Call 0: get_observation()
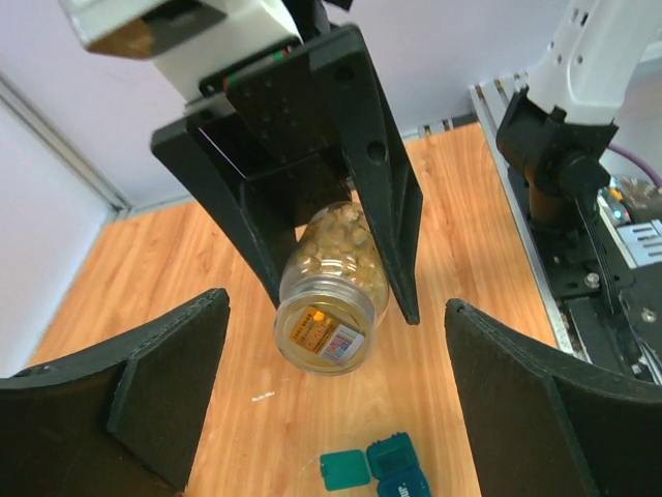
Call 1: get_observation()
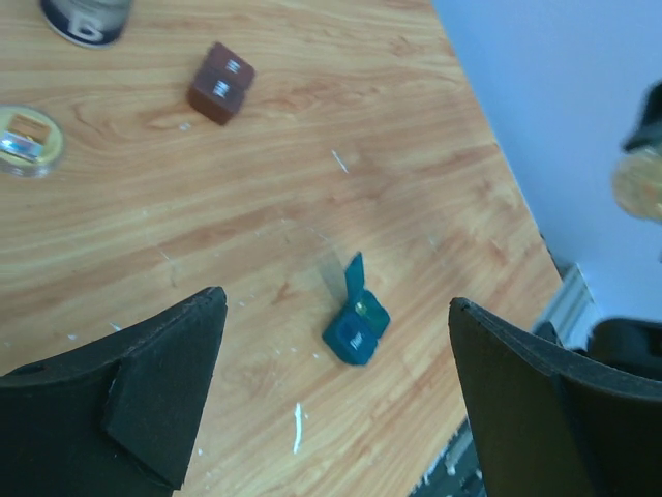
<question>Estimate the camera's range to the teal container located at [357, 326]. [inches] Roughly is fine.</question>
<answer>~13 in</answer>
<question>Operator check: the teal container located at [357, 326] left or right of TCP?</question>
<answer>right</answer>
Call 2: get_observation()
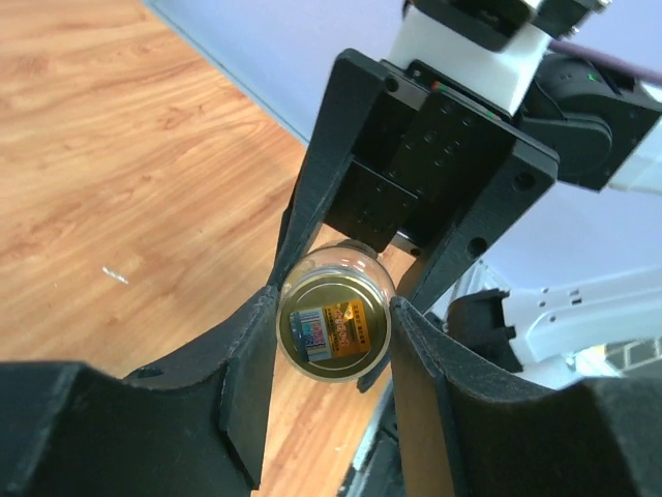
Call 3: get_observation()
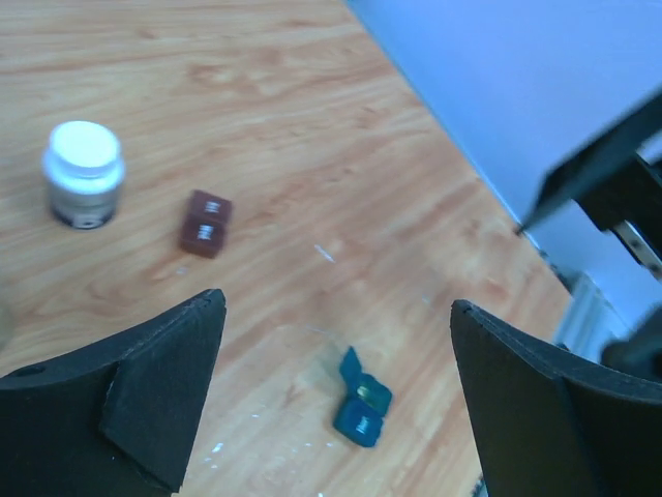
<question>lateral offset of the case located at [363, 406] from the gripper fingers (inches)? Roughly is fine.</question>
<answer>right by 1 in</answer>
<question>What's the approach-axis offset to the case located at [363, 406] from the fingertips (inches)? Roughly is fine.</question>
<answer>~2 in</answer>
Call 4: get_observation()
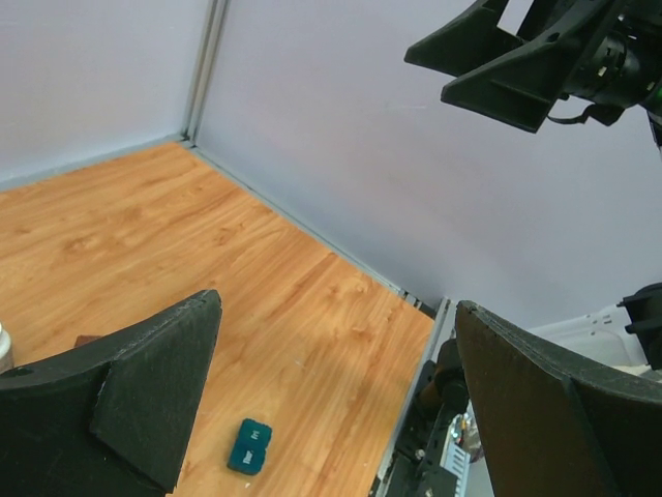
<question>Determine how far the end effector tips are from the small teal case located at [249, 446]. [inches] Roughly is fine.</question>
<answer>~16 in</answer>
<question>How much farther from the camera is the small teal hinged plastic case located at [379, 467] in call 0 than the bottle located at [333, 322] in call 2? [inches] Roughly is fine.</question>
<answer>7 in</answer>
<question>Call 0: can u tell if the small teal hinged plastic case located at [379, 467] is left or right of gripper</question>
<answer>right</answer>
